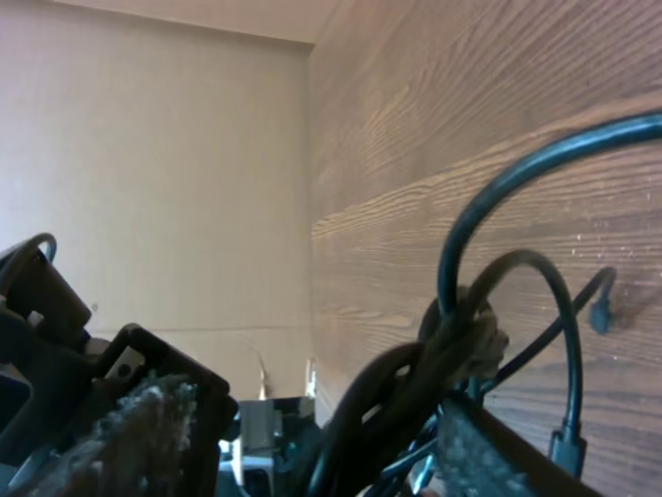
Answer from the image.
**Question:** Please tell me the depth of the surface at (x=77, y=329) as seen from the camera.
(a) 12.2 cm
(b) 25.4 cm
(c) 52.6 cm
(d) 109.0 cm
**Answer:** (b)

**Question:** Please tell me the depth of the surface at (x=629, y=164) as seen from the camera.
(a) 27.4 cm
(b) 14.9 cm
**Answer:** (a)

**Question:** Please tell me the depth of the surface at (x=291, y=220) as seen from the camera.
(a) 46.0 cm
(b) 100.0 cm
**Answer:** (b)

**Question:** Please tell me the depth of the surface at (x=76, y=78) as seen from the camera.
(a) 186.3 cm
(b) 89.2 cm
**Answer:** (b)

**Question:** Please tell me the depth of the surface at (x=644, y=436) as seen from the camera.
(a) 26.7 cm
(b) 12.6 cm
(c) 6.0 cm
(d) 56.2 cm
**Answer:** (a)

